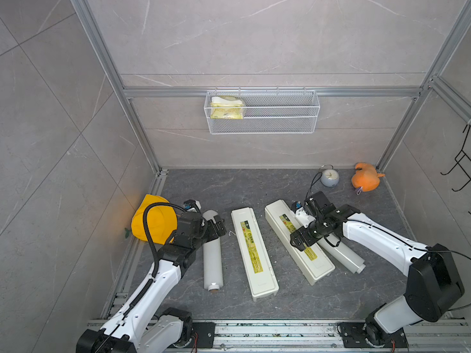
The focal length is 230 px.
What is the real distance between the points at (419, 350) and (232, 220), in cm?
74.0
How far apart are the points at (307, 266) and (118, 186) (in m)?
0.794
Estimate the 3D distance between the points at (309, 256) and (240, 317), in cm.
31.4
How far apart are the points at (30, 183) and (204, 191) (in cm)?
64.2
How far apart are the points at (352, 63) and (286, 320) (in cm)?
94.5
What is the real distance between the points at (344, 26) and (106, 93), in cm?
86.8
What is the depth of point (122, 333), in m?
0.412
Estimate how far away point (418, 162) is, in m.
1.012
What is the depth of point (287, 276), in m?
0.876
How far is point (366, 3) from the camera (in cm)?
73.1
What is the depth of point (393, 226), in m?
1.018
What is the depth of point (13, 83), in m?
0.540
